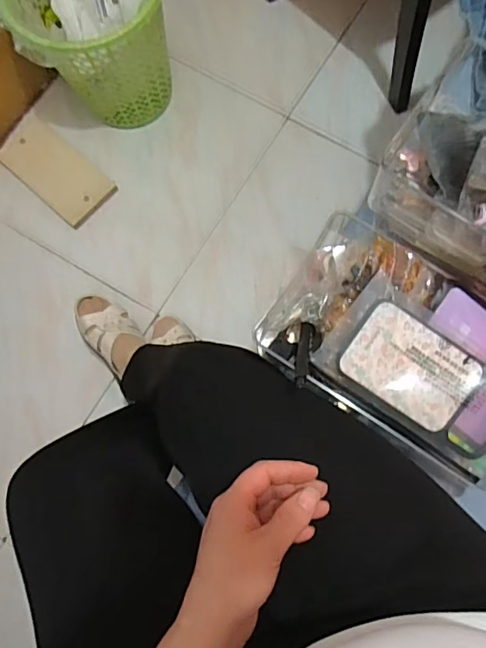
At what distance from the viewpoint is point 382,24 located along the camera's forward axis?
1143mm

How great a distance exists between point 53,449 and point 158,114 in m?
0.83

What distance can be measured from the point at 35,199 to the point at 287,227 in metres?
0.53

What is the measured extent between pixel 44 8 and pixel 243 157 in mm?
447

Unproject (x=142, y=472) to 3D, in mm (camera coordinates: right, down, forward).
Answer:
(-105, 159, 540)

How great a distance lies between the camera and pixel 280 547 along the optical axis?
1.083ft

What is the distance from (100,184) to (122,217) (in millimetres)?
86

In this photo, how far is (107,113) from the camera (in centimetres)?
110.4

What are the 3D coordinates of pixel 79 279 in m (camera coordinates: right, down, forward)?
(-0.325, -0.085, 1.062)

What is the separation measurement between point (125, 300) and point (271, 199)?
35.4cm

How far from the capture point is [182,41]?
1203 mm

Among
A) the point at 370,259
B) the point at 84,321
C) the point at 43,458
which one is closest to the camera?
the point at 370,259

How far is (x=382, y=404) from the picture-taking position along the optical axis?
0.46 meters

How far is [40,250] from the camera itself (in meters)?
1.08

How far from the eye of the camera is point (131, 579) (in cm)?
48.9

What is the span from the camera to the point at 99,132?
115.9 centimetres

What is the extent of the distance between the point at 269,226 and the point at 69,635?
775mm

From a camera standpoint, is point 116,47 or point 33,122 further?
point 33,122

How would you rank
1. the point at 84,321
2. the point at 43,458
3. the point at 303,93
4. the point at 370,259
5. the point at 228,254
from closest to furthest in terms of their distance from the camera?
the point at 370,259
the point at 43,458
the point at 84,321
the point at 228,254
the point at 303,93

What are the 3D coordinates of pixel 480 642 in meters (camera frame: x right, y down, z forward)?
(0.141, 0.188, 0.277)

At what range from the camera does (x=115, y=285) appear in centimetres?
105.1

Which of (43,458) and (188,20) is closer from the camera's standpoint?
(43,458)

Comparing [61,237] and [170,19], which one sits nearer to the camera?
[61,237]
